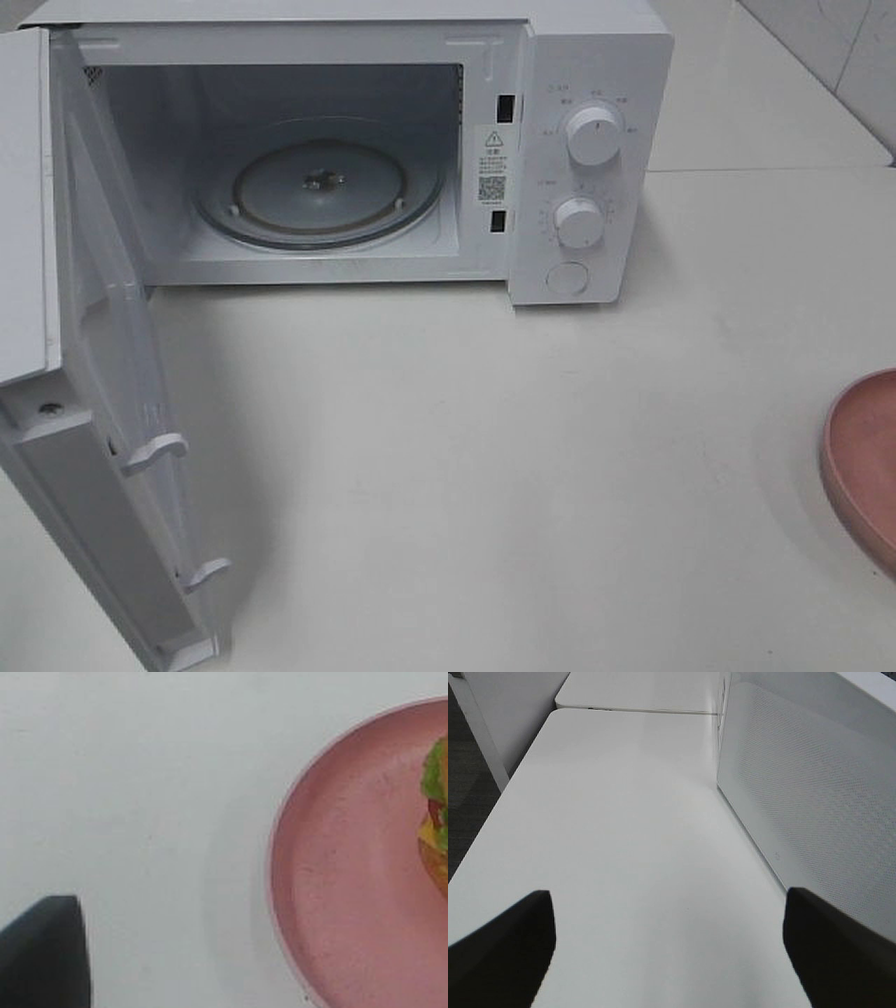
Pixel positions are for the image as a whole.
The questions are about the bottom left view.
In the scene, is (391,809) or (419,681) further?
(419,681)

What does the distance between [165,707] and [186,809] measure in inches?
3.18

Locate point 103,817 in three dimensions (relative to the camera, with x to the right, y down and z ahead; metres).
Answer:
(-0.065, -0.013, 0.460)

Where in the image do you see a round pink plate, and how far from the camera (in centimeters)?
(354,922), 39.1 centimeters

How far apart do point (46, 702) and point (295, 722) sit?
15.7cm

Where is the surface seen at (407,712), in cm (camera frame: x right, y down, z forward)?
(9.8, -6.8, 43.2)

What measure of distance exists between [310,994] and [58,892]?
15.0 centimetres

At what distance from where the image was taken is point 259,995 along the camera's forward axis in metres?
0.387

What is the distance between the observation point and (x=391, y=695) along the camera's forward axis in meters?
0.477

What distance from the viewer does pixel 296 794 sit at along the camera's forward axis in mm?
415

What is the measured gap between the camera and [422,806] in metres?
0.420

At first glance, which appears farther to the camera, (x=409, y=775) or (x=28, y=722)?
(x=28, y=722)

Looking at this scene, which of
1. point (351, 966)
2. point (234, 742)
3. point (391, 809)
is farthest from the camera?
point (234, 742)

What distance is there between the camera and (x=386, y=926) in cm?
38.8

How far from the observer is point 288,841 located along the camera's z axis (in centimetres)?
41.0

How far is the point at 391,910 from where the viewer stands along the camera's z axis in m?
0.393

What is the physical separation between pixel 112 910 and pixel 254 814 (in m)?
0.086

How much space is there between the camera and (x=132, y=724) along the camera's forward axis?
49.8cm
